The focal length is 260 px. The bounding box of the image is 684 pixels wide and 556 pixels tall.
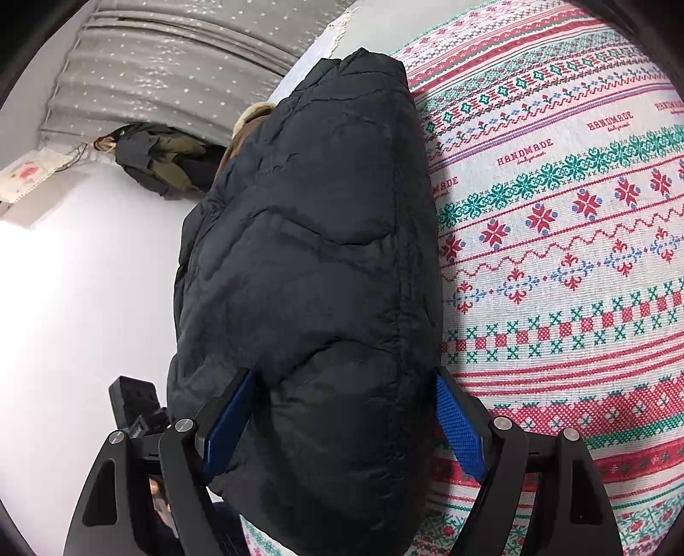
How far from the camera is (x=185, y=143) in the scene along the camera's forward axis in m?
1.558

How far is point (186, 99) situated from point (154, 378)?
2.203 metres

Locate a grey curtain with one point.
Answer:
(170,64)

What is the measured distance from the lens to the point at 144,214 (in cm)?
155.8

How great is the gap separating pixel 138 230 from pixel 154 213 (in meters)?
0.223

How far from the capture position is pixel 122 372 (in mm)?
1101

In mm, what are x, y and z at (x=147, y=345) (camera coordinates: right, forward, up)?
(-1188, 1273, -287)

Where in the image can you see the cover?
(555, 256)

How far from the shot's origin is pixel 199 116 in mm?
1623

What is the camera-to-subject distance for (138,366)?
3.893 ft

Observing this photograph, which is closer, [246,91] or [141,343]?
[141,343]

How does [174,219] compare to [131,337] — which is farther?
[174,219]

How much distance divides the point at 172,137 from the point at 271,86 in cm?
95.0

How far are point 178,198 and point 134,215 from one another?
17.75 inches

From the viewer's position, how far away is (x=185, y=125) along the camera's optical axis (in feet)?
5.342

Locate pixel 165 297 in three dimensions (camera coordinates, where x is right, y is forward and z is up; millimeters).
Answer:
(-1159, 1459, 13)

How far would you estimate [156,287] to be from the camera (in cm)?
143.6

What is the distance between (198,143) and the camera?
1.671 metres
